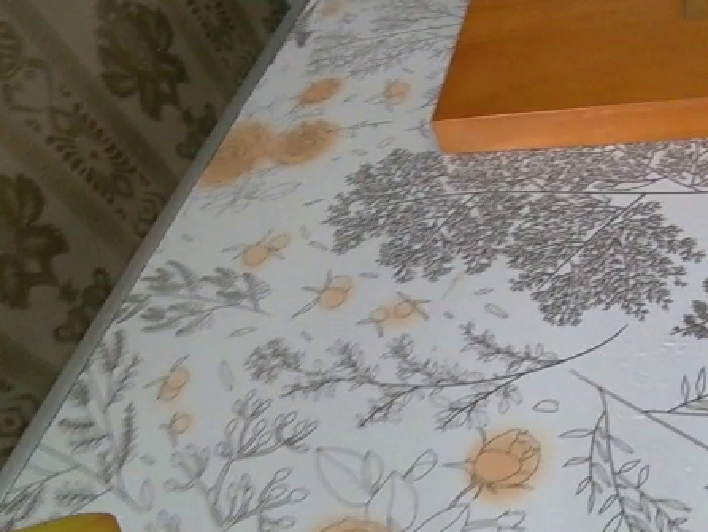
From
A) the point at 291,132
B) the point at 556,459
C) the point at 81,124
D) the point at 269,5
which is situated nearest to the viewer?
the point at 556,459

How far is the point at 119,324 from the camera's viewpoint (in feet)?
0.888

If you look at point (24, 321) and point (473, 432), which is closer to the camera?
point (473, 432)

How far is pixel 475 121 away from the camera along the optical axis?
24.2 centimetres

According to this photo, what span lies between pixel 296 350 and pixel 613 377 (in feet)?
0.360

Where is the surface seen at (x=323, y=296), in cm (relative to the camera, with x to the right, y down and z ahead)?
(-1.1, 1.2, 23.6)

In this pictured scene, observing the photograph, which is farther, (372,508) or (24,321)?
(24,321)

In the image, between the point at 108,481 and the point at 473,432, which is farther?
the point at 108,481

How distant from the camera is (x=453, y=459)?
0.175 metres

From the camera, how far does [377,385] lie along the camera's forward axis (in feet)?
0.662

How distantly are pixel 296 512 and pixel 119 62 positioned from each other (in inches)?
11.58

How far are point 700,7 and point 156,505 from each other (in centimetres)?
26.8

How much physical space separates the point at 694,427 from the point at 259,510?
0.425 feet

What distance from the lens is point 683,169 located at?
208 mm

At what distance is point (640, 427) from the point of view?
0.159 metres

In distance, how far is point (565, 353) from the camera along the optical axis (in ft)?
0.598

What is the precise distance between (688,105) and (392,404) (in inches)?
5.65

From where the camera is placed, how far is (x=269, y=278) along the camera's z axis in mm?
254

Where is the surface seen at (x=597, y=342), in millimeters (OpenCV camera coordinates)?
(74, 23, 180)

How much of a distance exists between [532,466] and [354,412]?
0.061 meters

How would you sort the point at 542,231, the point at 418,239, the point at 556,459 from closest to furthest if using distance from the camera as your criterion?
the point at 556,459 < the point at 542,231 < the point at 418,239

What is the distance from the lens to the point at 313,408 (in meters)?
0.206

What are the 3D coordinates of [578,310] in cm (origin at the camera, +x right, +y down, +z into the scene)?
(7.1, 1.4, 19.0)
